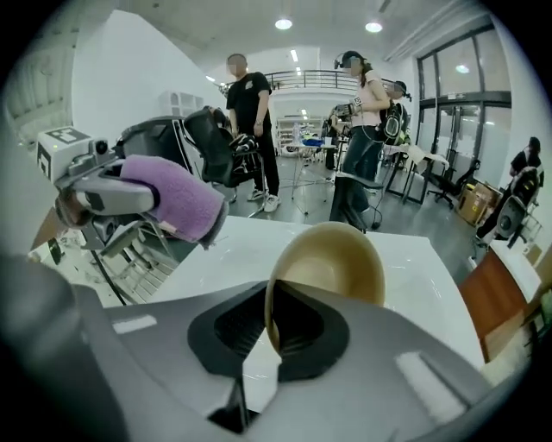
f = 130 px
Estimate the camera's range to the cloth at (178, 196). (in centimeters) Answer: It's 10.7 centimeters away.
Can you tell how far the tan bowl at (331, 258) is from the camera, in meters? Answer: 0.132 meters, roughly.
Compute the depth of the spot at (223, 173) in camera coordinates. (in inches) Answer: 41.0 inches or so.
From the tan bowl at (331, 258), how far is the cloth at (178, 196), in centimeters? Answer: Best guess: 16.9 centimeters.
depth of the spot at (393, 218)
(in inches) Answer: 47.6 inches or so.
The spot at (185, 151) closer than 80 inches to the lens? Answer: yes
